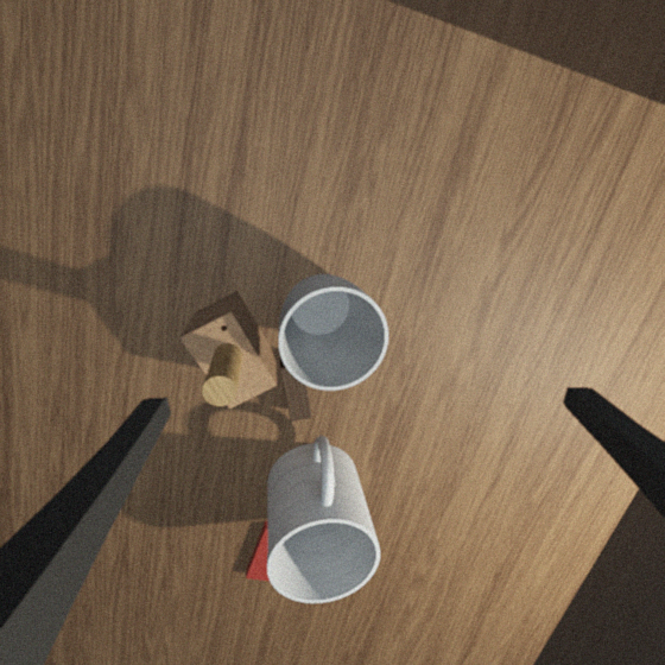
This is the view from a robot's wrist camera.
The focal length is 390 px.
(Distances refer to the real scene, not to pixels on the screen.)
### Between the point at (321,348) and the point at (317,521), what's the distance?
13.4 cm

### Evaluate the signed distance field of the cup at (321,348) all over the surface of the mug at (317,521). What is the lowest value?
6.9 cm

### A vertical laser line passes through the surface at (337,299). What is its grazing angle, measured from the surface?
90 deg

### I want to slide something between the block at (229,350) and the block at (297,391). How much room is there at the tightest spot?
0.5 cm

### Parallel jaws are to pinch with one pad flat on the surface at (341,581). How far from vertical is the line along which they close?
90 deg

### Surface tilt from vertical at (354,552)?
0 deg

